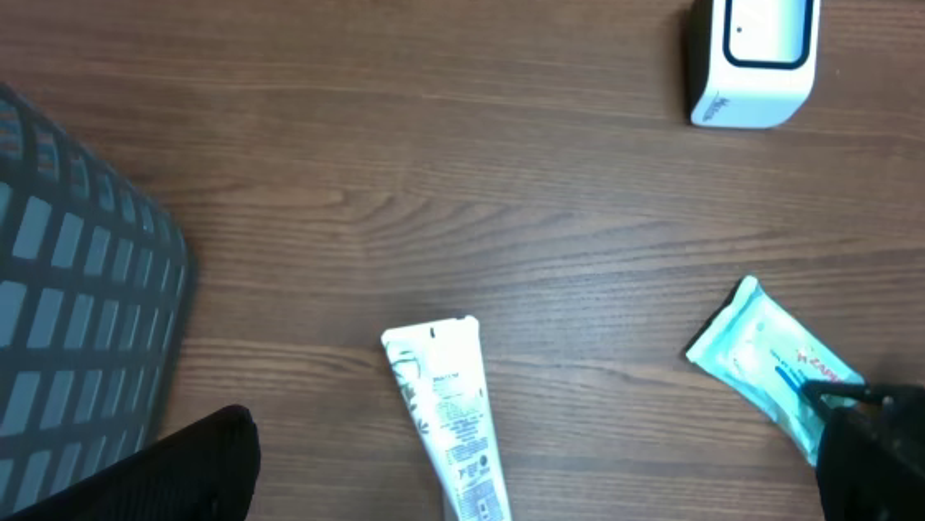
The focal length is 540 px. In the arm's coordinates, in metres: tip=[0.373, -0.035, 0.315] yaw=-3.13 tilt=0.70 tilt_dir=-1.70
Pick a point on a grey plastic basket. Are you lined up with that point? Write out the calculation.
Grey plastic basket: pixel (96, 261)
Where the gripper would land if lowered straight down: (476, 391)
Gap right in the picture ≈ -0.196 m
Gap up in the picture ≈ 0.063 m
Picture right, in the arm's axes = (cos(yaw), sin(yaw)) = (cos(-3.13), sin(-3.13)) = (-1.000, -0.012)
Picture up, in the arm's axes = (-sin(yaw), cos(yaw)) = (0.012, -1.000)
Move = gap right · picture right + gap up · picture up = -0.196 · (-1.000, -0.012) + 0.063 · (0.012, -1.000) = (0.197, -0.061) m
Goal = tip + move = (0.373, -0.035) + (0.197, -0.061) = (0.570, -0.096) m
Length of the move = √(0.197² + (-0.061)²) = 0.206 m
Lined up (within 0.02 m)? 0.206 ≥ 0.02, so no
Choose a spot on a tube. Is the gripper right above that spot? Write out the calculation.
Tube: pixel (431, 350)
Where the gripper would land if lowered straight down: (476, 391)
Gap right in the picture ≈ -0.034 m
Gap up in the picture ≈ 0.028 m
Picture right, in the arm's axes = (cos(yaw), sin(yaw)) = (cos(-3.13), sin(-3.13)) = (-1.000, -0.012)
Picture up, in the arm's axes = (-sin(yaw), cos(yaw)) = (0.012, -1.000)
Move = gap right · picture right + gap up · picture up = -0.034 · (-1.000, -0.012) + 0.028 · (0.012, -1.000) = (0.034, -0.028) m
Goal = tip + move = (0.373, -0.035) + (0.034, -0.028) = (0.407, -0.063) m
Length of the move = √(0.034² + (-0.028)²) = 0.044 m
Lined up (within 0.02 m)? 0.044 ≥ 0.02, so no
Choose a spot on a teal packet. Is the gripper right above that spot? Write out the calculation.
Teal packet: pixel (755, 350)
Where the gripper would land if lowered straight down: (476, 391)
Gap right in the picture ≈ 0.213 m
Gap up in the picture ≈ 0.033 m
Picture right, in the arm's axes = (cos(yaw), sin(yaw)) = (cos(-3.13), sin(-3.13)) = (-1.000, -0.012)
Picture up, in the arm's axes = (-sin(yaw), cos(yaw)) = (0.012, -1.000)
Move = gap right · picture right + gap up · picture up = 0.213 · (-1.000, -0.012) + 0.033 · (0.012, -1.000) = (-0.213, -0.036) m
Goal = tip + move = (0.373, -0.035) + (-0.213, -0.036) = (0.160, -0.071) m
Length of the move = √((-0.213)² + (-0.036)²) = 0.216 m
Lined up (within 0.02 m)? 0.216 ≥ 0.02, so no
